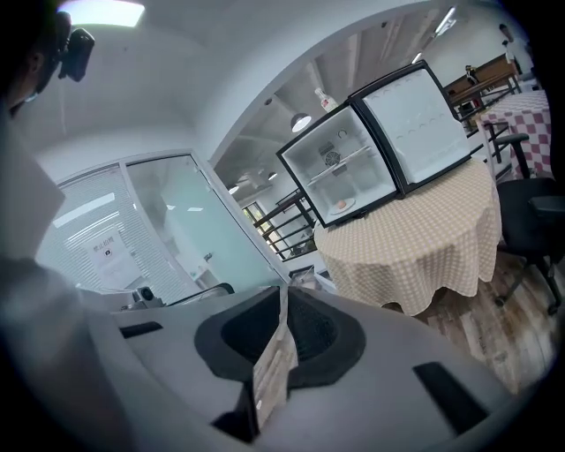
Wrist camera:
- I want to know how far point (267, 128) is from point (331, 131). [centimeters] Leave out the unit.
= 401.9
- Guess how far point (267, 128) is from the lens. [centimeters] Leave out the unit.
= 365.6
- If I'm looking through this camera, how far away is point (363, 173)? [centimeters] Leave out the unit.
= 68.2
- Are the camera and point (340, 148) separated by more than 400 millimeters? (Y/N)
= Y.
